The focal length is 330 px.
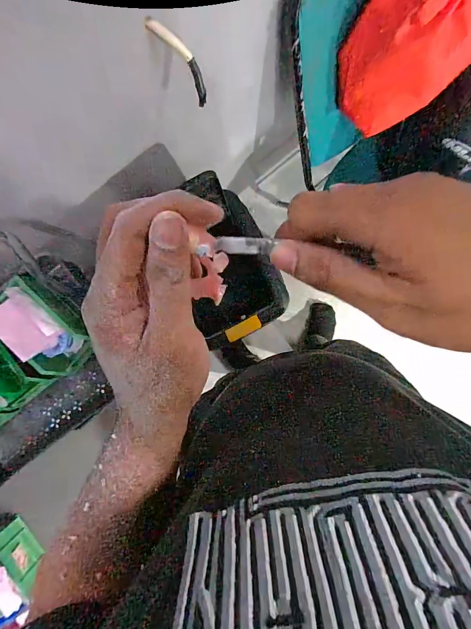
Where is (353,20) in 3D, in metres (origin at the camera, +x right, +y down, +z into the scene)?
(0.186, -0.462, 0.515)

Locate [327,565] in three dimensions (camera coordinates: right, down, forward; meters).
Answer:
(0.043, 0.117, 0.153)

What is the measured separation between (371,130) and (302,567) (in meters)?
0.704

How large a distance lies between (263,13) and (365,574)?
0.694 metres

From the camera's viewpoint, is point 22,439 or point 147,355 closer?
point 147,355

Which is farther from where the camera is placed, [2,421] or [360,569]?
[2,421]

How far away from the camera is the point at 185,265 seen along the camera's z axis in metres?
0.164

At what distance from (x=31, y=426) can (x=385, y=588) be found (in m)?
0.735

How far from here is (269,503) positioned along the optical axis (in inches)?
7.18

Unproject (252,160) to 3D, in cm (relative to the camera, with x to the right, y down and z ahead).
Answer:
(5.5, -50.0, 106.1)

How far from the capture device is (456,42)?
1.613 ft

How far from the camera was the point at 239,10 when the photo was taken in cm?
51.1

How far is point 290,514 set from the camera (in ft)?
0.572

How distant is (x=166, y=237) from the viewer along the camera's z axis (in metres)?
0.155

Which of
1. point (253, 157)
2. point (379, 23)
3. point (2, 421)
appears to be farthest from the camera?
point (253, 157)

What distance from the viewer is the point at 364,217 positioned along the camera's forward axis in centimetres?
14.5

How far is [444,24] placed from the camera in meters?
0.463

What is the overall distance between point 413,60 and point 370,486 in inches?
23.96

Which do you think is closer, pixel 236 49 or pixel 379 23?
pixel 379 23

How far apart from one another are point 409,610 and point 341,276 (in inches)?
5.44

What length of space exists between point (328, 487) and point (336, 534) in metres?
0.026

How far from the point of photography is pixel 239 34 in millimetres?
537

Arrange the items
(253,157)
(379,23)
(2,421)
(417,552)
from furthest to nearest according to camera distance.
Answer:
1. (253,157)
2. (2,421)
3. (379,23)
4. (417,552)
